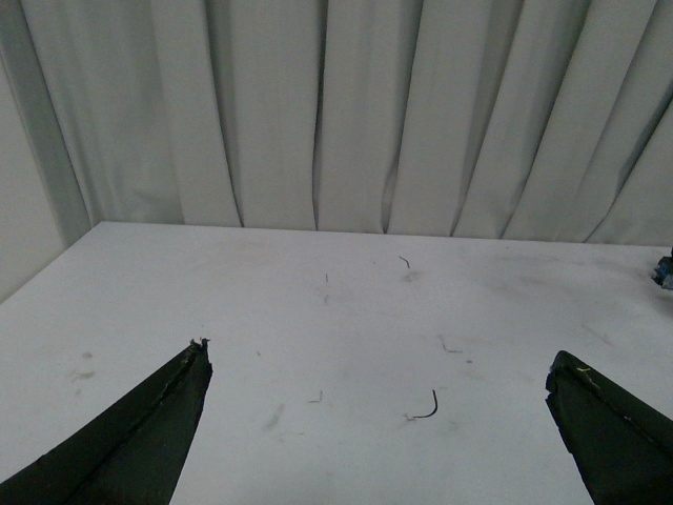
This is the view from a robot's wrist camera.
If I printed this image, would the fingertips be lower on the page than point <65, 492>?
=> No.
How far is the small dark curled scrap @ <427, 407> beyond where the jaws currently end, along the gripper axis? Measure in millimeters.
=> That'd be 199 mm.
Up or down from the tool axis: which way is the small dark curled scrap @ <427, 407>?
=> You'd move down.
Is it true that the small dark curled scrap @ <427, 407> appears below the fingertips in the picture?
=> Yes.
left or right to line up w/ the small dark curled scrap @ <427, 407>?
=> Looks like right.
